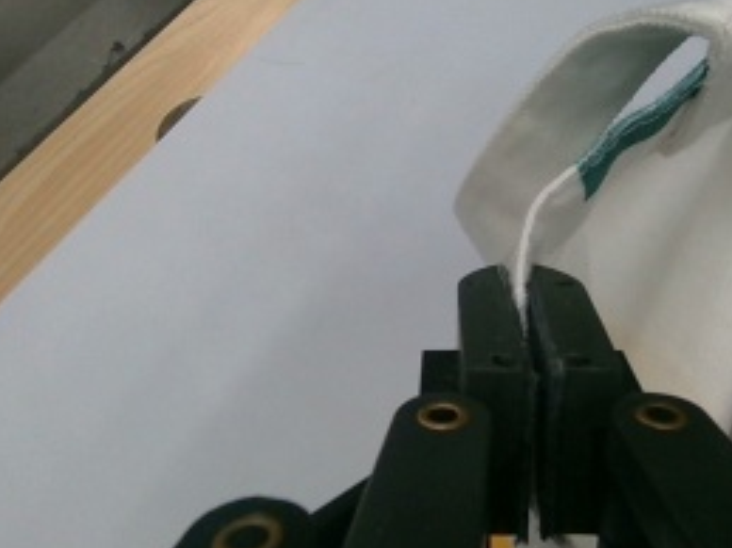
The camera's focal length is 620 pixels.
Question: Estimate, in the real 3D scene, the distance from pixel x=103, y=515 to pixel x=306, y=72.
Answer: 24.5 centimeters.

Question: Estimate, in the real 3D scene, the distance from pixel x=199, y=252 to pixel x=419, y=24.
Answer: 18.0 centimeters.

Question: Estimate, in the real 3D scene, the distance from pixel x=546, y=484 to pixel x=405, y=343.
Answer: 18.7 centimeters.

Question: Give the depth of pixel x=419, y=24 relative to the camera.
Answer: 35.7 centimeters.

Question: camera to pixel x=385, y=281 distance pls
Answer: 28.3 centimeters.

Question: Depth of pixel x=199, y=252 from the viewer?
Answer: 31.6 centimeters.

